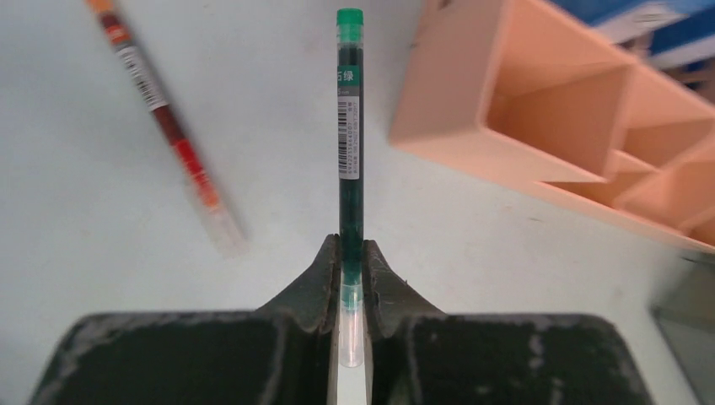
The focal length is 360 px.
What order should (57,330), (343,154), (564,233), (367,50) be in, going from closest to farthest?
1. (343,154)
2. (57,330)
3. (367,50)
4. (564,233)

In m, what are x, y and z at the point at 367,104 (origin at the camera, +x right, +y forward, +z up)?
(0.005, 0.223, 0.061)

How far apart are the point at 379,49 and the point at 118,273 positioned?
0.191m

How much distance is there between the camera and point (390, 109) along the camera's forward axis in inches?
8.99

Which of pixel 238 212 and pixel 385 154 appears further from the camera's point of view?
pixel 385 154

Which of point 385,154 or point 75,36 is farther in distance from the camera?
point 385,154

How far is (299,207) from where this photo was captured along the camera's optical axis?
0.212 metres

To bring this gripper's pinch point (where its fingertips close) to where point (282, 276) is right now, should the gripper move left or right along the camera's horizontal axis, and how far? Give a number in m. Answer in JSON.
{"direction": "left", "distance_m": 0.043}

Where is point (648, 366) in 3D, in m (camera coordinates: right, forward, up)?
(0.274, 0.340, -0.154)

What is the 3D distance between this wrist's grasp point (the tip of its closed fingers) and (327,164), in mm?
80

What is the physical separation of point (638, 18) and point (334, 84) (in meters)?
0.147

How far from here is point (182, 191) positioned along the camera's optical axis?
0.189 m

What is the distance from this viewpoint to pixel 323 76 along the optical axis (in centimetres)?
21.2

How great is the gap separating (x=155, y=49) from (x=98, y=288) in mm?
123

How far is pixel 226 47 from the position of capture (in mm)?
192

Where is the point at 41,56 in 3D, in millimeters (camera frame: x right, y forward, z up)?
(-146, 165, 68)

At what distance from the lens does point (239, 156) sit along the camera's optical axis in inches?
7.80

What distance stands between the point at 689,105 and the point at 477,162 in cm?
12.1

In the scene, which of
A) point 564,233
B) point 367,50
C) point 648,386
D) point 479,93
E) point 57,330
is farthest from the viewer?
point 648,386

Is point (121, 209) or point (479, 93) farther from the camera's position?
point (121, 209)

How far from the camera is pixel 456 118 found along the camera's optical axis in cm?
16.3

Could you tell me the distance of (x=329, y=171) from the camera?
0.711ft

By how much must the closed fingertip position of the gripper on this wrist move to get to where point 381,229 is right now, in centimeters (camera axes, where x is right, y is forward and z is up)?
(1.6, 8.2, 0.1)

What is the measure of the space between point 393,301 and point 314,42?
0.570ft

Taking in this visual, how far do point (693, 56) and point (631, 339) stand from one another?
24.8 cm

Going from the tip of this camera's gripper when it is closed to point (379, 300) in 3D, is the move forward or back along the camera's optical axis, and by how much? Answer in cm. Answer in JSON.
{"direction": "back", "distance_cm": 6.5}

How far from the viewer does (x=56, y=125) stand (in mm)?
168
